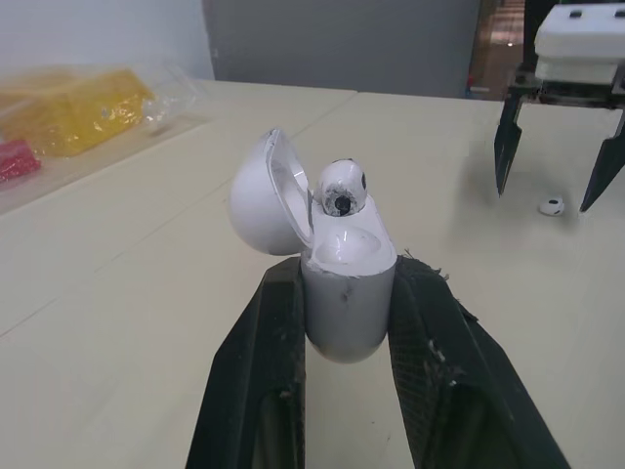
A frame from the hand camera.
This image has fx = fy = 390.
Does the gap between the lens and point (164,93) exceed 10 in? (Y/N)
Y.
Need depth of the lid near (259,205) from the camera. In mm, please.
78 mm.
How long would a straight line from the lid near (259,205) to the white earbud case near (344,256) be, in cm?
2.0 cm.
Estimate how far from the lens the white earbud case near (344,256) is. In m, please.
0.076 m.
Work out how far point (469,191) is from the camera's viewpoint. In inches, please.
13.0 in.
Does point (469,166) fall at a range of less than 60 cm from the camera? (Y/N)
Y.
